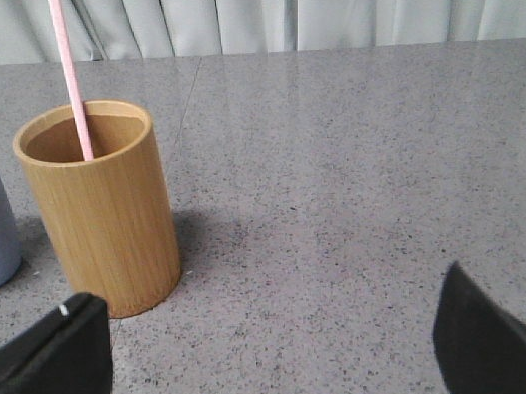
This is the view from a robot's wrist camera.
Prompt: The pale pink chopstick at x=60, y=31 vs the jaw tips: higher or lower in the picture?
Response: higher

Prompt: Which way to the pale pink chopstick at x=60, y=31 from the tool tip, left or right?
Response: left

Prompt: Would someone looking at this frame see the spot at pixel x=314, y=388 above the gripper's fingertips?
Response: no

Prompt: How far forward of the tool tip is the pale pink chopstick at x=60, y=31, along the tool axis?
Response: 23.9 centimetres

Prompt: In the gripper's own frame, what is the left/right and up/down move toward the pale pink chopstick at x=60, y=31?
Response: left by 13.4 centimetres and up by 5.4 centimetres

